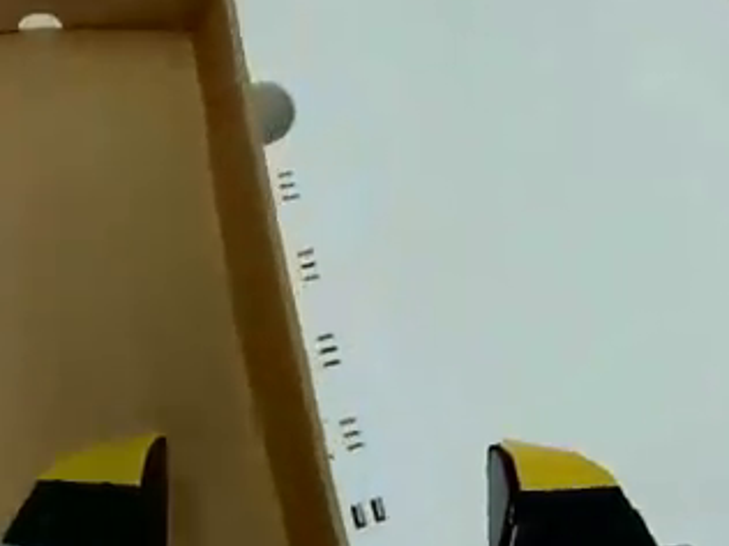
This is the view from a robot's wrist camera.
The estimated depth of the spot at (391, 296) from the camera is 24.6 cm.
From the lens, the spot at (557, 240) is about 27.3 cm away.
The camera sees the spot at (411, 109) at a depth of 27.0 cm.
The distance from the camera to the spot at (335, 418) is 22.8 cm.
